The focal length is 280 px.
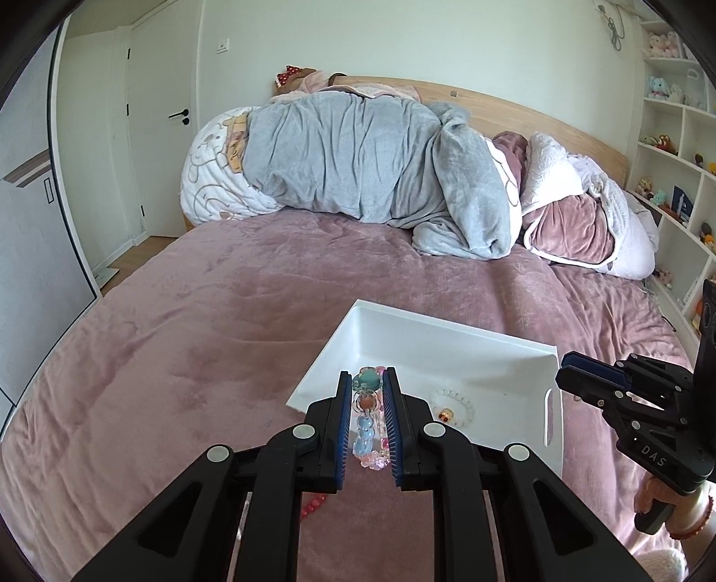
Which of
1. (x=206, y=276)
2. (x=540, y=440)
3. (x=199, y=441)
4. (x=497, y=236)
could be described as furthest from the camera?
(x=497, y=236)

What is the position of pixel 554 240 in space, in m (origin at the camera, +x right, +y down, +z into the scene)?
(0.609, -0.169, 0.699)

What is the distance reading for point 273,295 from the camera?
0.549m

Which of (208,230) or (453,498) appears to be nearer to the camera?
(453,498)

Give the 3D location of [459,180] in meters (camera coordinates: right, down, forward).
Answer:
(0.248, -0.276, 0.614)

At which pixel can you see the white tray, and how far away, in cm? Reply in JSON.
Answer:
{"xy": [450, 341], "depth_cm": 34.8}

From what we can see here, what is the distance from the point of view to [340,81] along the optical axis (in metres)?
1.021

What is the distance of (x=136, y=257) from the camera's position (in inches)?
66.95

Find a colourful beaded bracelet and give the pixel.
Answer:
[369,417]

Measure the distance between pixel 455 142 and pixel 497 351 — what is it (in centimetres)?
56.4

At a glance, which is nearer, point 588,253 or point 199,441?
point 199,441

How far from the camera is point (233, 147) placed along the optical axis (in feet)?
2.287

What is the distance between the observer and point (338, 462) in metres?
0.069

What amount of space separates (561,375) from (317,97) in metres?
0.948

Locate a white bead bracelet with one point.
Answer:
(452,406)

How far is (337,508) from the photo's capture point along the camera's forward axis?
0.781 feet

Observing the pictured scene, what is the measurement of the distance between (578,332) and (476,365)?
330mm

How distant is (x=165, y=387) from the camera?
334 mm

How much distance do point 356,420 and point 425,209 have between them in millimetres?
700

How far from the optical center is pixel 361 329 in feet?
1.313
